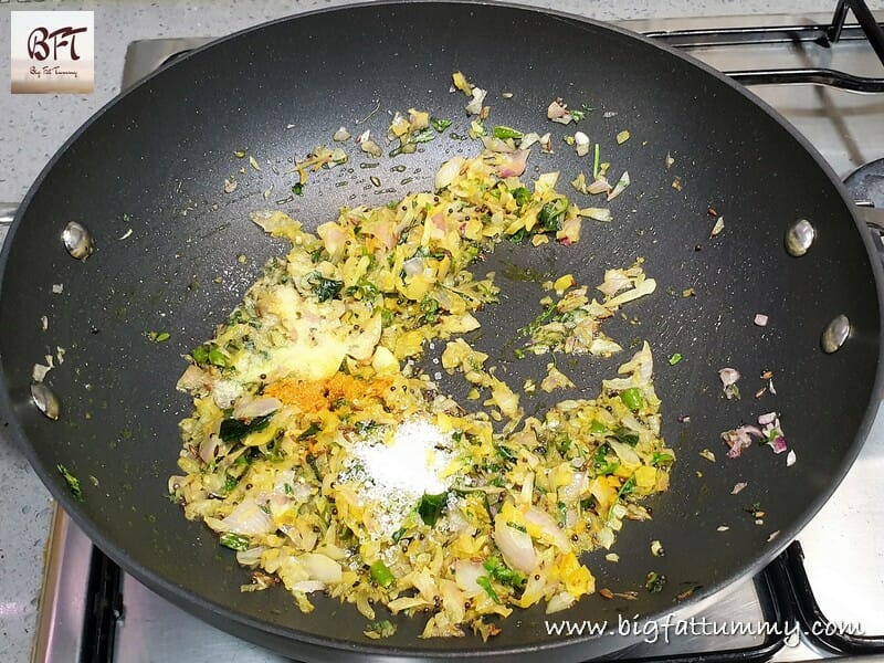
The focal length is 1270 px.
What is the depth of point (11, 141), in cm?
50.7
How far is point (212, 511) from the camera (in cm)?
40.8
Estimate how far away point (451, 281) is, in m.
0.469
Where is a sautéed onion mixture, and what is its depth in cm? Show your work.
Position in the image: (403, 444)
Opposite edges: (182, 435), (655, 396)
Span in the image = sqrt((655 - 182)**2 + (435 - 396)**2) = 475 px
Real span ~ 16.0 cm
Depth = focal length * real span / span in the image = 1270 * 16.0 / 475 = 42.8 cm
